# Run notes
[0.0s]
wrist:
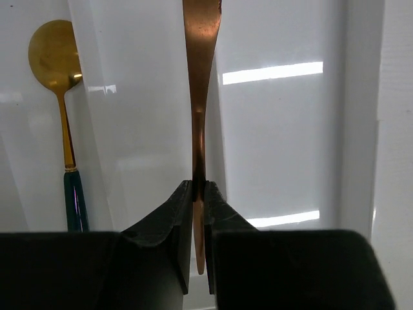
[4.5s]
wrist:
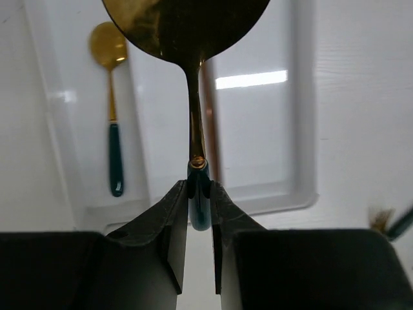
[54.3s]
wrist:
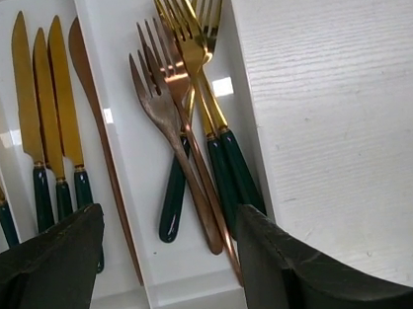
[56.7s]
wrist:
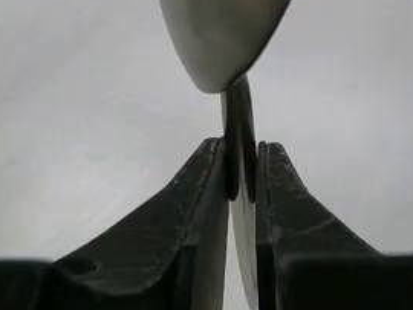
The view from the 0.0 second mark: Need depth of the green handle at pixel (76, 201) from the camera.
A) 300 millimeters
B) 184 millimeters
B
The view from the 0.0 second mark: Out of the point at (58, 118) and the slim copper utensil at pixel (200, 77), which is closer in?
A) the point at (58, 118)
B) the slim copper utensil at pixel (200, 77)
B
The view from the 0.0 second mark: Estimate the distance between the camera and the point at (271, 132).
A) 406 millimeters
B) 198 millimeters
B
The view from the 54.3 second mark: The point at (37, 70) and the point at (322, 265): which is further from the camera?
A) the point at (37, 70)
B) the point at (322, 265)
A
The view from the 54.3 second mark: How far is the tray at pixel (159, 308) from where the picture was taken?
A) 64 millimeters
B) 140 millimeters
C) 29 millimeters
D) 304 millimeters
D
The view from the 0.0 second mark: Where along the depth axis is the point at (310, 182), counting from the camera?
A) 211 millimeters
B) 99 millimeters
A
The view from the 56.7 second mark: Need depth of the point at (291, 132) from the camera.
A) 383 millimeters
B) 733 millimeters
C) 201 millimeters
A
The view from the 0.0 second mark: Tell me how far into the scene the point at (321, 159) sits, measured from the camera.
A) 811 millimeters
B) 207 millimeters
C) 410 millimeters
B
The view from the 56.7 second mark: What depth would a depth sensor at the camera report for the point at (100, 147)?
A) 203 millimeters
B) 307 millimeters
B
